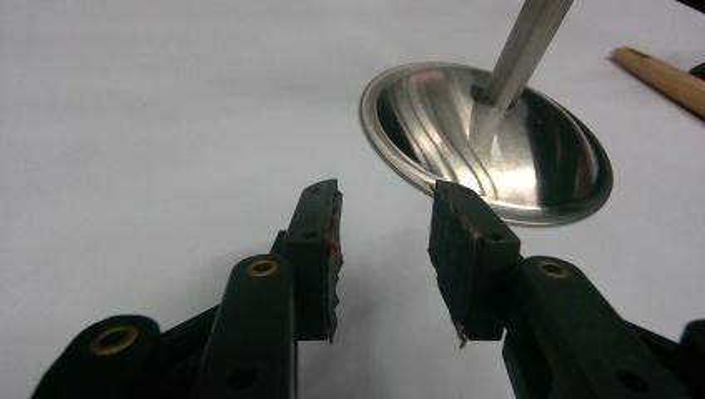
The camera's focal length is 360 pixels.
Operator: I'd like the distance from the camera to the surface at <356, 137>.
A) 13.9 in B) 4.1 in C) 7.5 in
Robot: C)
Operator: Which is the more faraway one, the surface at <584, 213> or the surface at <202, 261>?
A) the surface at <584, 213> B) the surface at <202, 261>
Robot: A)
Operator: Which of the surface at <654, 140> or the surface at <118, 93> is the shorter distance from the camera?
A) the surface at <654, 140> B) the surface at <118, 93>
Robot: B)
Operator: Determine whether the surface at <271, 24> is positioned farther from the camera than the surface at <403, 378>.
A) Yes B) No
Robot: A)
